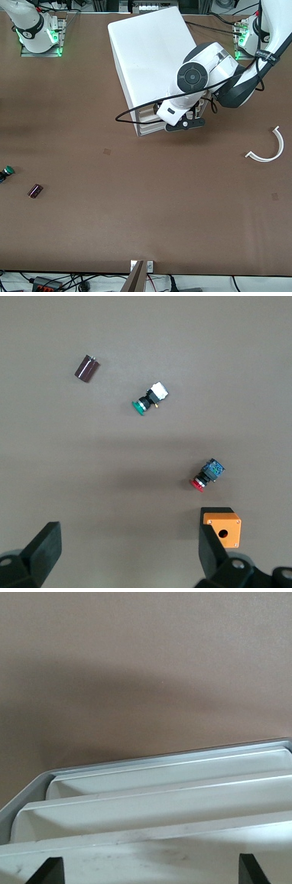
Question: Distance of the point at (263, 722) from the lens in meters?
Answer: 0.301 meters.

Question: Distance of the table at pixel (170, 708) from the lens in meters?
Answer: 0.307 meters.

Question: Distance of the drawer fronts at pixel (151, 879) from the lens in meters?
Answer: 0.181 meters.

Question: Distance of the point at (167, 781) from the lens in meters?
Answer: 0.303 meters.

